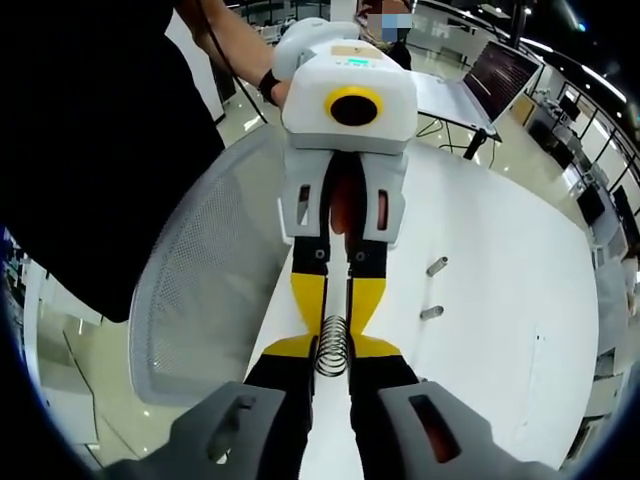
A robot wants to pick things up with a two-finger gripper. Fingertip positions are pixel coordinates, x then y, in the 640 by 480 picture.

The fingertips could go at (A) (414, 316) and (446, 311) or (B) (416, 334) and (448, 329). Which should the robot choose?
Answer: A

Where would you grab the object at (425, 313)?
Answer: [[427, 303], [434, 324]]

